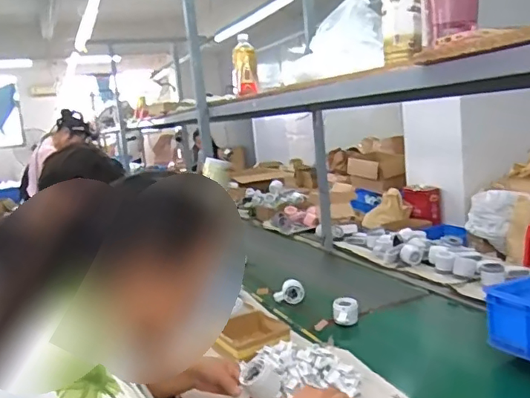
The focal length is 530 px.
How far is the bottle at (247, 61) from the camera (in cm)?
157.2
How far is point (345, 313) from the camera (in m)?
1.289
